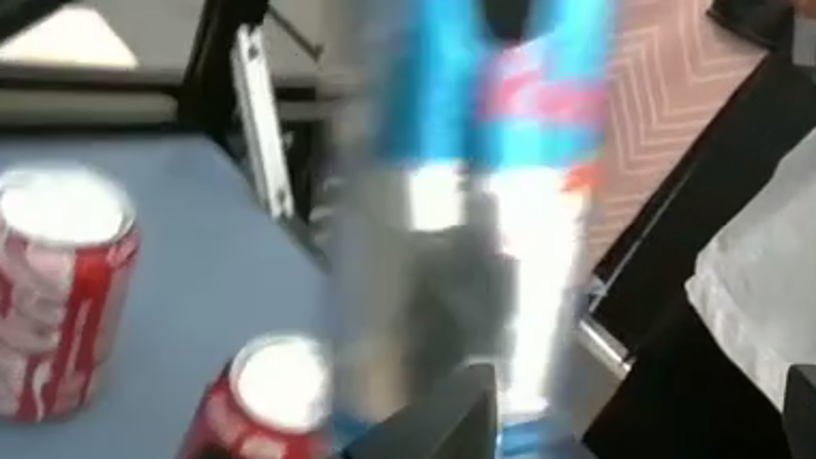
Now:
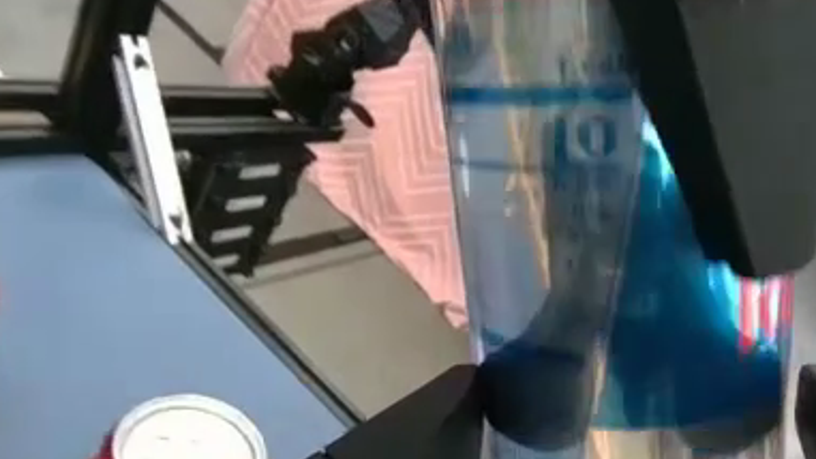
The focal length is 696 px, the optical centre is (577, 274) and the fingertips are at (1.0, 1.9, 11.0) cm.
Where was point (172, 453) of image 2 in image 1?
[281, 376]
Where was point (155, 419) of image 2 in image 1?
[268, 349]
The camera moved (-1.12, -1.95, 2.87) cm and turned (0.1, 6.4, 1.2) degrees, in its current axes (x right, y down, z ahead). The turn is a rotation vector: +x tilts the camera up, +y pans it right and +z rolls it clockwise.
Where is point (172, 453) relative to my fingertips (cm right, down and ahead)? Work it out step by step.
In image 1: (281, 376)
Lens distortion: small
With the camera's turn undone = (281, 376) rotated by (-0.1, -6.4, -1.2) degrees = (187, 390)
Shift in y = 390 - 453 = -63 px
Pixels from centre = 390 - 274 = 116 px
Depth = (focal length · move down - pixels from centre · move ahead) / shift = (696 · (-1.95) - 116 · 2.87) / (-63) = (-1357.2 - 332.92) / (-63) = -1690.12 / (-63) = 26.8 cm
Right of the camera ≈ -15.8 cm
Down from the camera ≈ 7.0 cm
From the fingertips = (right, down, depth) - fingertips = (-15.8, 7.0, 26.8) - (1.0, 1.9, 11.0) = (-16.8, 5.1, 15.8) cm
Between the fingers? no
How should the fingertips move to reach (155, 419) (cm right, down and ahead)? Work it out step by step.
In image 1: (268, 349)
Lens distortion: small
With the camera's turn undone = (268, 349) rotated by (-0.1, -6.4, -1.2) degrees = (171, 362)
Shift in y = 362 - 419 = -57 px
Pixels from centre = 362 - 274 = 88 px
Depth = (focal length · move down - pixels from centre · move ahead) / shift = (696 · (-1.95) - 88 · 2.87) / (-57) = (-1357.2 - 252.56) / (-57) = -1609.76 / (-57) = 28.2 cm
Right of the camera ≈ -17.3 cm
Down from the camera ≈ 5.9 cm
From the fingertips = (right, down, depth) - fingertips = (-17.3, 5.9, 28.2) - (1.0, 1.9, 11.0) = (-18.3, 4.0, 17.2) cm
Between the fingers? no
